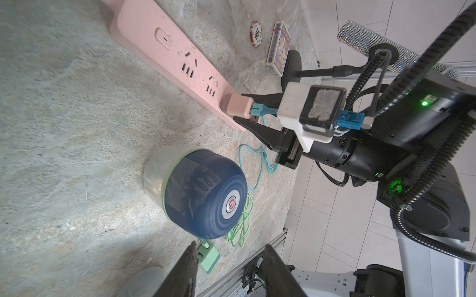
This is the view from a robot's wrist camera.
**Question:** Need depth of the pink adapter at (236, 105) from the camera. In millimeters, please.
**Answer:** 252 millimeters.

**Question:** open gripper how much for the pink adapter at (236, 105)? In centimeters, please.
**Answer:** 3.6 centimeters.

